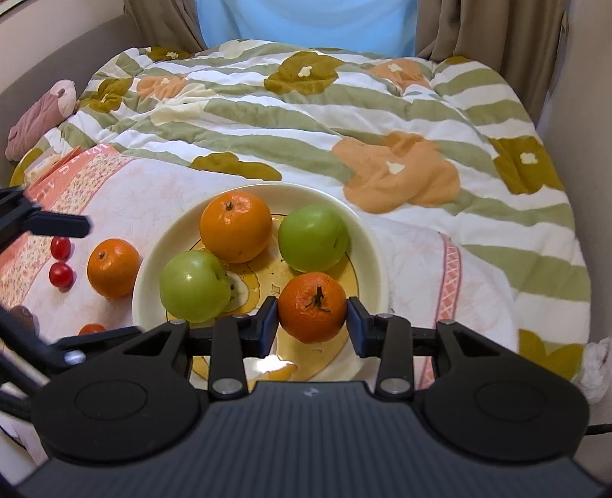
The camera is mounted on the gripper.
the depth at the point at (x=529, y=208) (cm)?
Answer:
45.4 centimeters
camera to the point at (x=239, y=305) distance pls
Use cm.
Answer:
21.8 centimeters
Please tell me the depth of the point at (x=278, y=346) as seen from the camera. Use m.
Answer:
0.196 meters
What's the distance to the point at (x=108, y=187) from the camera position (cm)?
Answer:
32.8 centimeters
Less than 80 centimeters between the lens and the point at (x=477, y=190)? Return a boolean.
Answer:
true
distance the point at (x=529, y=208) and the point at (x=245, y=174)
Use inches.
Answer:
23.7 inches
